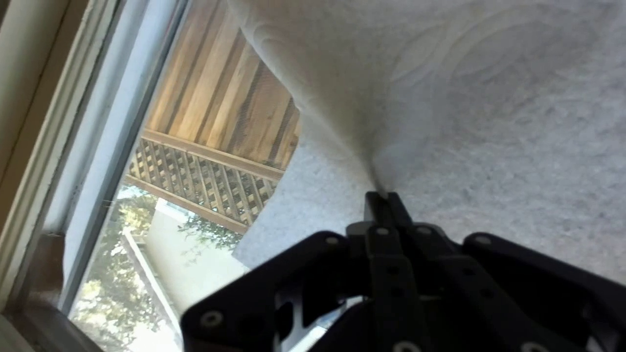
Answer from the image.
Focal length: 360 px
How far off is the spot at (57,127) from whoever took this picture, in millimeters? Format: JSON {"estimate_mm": 395}
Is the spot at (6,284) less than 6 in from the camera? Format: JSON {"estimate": false}
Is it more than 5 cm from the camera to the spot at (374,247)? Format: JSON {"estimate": true}
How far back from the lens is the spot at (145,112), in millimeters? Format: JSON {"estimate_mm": 503}
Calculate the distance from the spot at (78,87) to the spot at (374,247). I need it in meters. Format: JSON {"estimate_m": 0.421}
